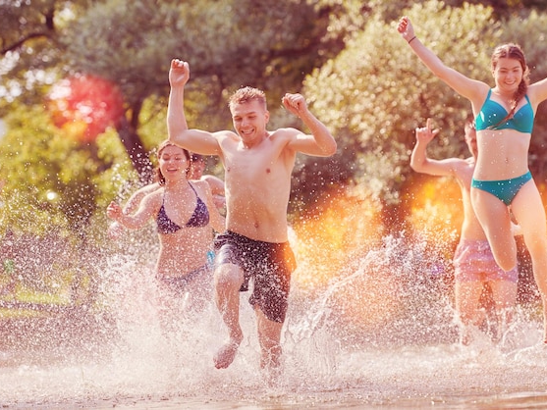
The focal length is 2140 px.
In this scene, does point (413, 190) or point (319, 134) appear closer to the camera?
point (319, 134)

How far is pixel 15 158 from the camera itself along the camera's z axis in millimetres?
66288

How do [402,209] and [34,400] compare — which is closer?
[34,400]

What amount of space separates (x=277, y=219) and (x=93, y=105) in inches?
1148

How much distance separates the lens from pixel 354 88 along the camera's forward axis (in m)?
29.4

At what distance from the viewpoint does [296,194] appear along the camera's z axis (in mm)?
31903

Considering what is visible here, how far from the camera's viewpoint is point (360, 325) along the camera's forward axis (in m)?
22.7

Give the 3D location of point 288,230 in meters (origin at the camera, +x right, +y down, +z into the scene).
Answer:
(0.10, 0.16, 14.02)

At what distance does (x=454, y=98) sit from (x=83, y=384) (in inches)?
622

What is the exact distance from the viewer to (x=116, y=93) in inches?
1538

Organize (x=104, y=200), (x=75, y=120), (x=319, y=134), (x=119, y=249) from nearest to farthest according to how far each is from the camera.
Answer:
(x=319, y=134) < (x=119, y=249) < (x=104, y=200) < (x=75, y=120)

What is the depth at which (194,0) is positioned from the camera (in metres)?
39.0

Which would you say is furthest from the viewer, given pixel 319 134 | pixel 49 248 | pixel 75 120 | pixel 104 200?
pixel 75 120

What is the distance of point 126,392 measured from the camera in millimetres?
11921

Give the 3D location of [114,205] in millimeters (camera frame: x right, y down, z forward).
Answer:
(-1014, 3, 13644)

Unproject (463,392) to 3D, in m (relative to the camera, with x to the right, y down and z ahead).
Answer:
(0.97, 0.96, 10.98)

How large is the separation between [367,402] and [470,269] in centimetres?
536

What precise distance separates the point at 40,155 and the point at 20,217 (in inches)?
1210

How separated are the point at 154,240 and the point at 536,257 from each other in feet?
53.1

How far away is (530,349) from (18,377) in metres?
3.57

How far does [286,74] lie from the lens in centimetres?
3956

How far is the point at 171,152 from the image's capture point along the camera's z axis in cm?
1498

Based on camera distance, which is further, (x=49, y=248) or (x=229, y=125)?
(x=229, y=125)
